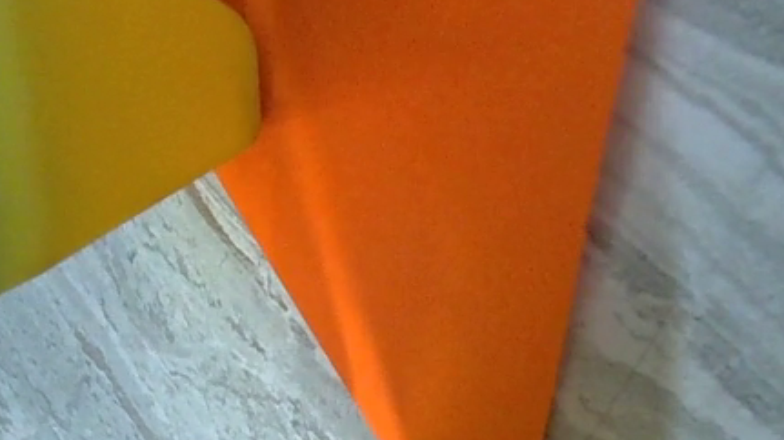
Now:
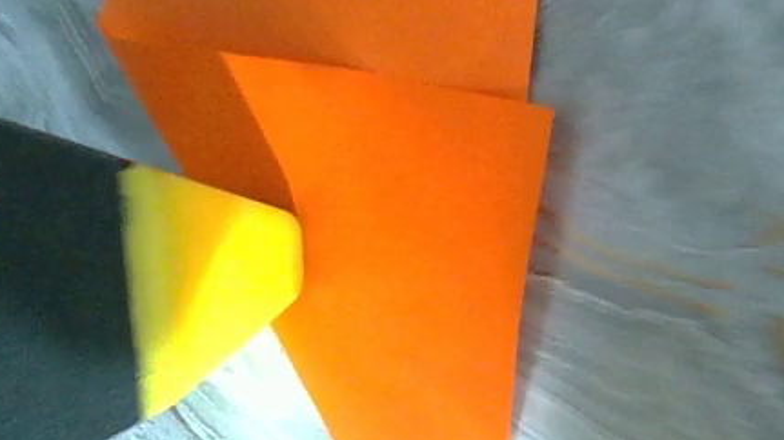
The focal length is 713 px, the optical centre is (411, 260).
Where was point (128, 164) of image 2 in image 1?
moved
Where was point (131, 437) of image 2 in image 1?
[138, 247]
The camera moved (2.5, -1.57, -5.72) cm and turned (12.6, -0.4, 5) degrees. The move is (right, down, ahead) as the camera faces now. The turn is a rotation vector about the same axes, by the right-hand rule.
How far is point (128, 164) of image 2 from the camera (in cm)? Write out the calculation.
Same point in image 1: it moved, so can't triangulate
Estimated depth: about 9.3 cm
